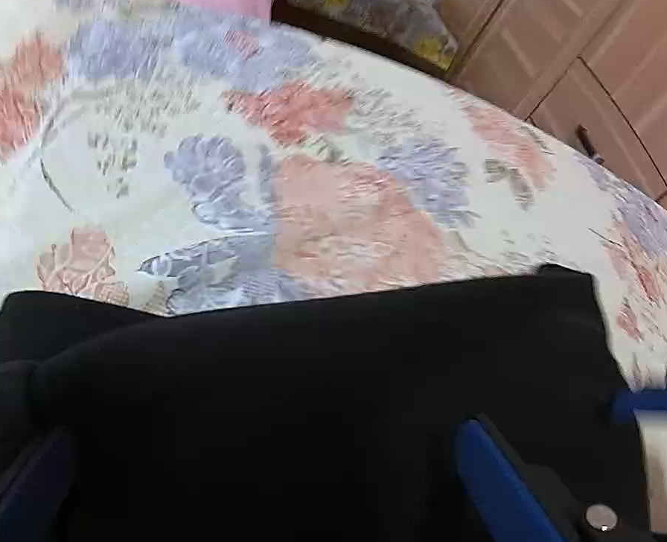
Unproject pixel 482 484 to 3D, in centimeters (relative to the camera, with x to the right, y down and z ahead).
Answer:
(3.5, 4.7, 9.3)

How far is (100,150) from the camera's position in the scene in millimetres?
216

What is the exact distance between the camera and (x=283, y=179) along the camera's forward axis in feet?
0.839

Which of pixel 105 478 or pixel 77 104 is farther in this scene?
pixel 77 104

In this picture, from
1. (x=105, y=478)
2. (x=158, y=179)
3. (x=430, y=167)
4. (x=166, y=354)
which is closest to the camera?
(x=105, y=478)

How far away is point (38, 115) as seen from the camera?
0.694 feet

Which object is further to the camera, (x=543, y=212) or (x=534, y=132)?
(x=534, y=132)

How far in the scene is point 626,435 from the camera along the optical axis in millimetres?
185

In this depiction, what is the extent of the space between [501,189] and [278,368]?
0.288 m

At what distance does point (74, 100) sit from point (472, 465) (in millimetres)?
269

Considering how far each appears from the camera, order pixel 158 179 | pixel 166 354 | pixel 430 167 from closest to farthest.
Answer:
pixel 166 354 < pixel 158 179 < pixel 430 167

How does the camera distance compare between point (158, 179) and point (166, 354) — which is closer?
point (166, 354)

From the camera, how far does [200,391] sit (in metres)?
0.119

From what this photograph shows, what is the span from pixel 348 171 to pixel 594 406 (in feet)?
0.638

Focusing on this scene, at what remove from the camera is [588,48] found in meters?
0.823

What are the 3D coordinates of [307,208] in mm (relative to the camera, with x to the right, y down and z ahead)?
(-14, -34, 251)

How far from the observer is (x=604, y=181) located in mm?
499

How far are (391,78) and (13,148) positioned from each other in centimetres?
30.7

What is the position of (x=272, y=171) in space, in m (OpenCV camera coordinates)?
(-0.034, -0.057, 0.256)

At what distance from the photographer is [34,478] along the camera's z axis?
0.251 ft

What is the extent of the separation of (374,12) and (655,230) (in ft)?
3.259

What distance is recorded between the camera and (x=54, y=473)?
86 millimetres

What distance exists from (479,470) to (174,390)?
8.2cm
